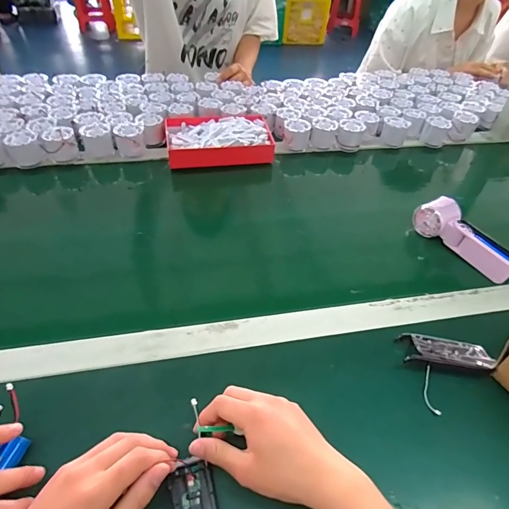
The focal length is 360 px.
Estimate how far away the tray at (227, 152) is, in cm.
74.8
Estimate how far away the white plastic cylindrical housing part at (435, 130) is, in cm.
82.6
